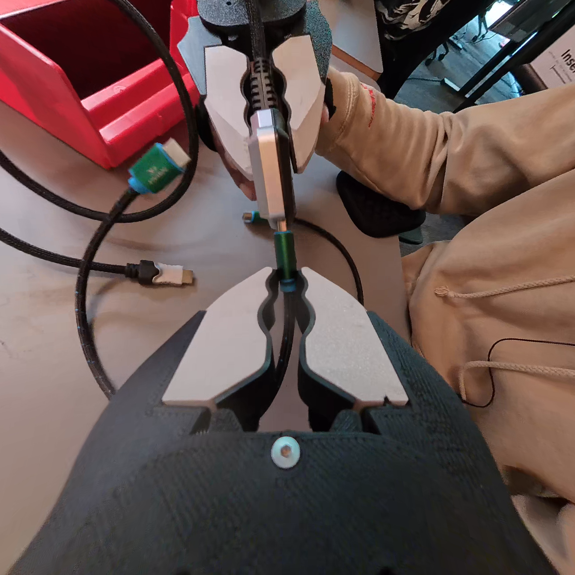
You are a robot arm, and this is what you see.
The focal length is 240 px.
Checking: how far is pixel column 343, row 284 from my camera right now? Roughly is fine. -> Around 32 centimetres.
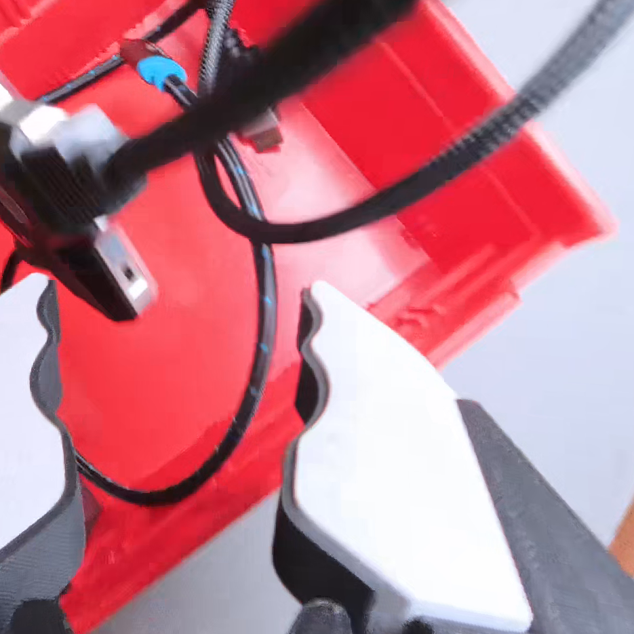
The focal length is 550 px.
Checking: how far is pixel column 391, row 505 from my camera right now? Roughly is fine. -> Around 8 centimetres.
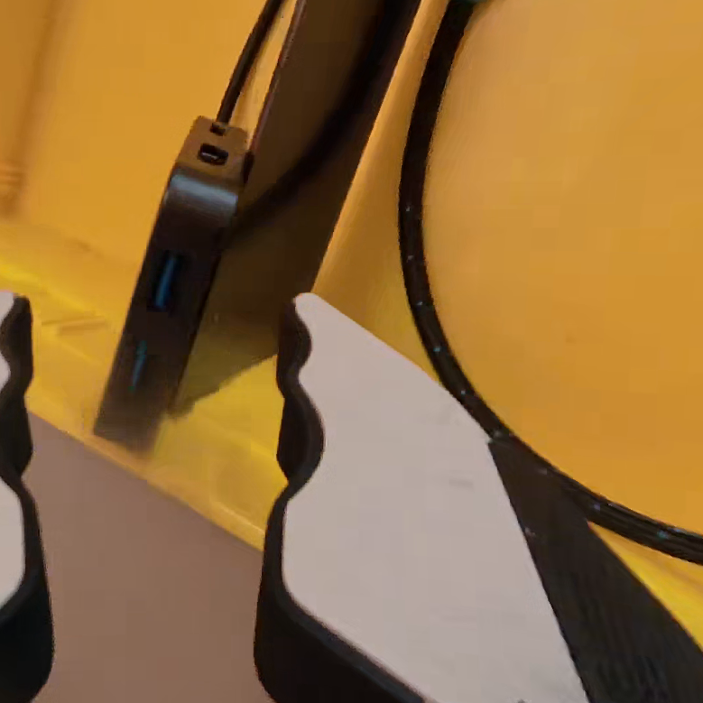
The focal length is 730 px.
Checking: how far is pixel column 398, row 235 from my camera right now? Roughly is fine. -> Around 23 centimetres.
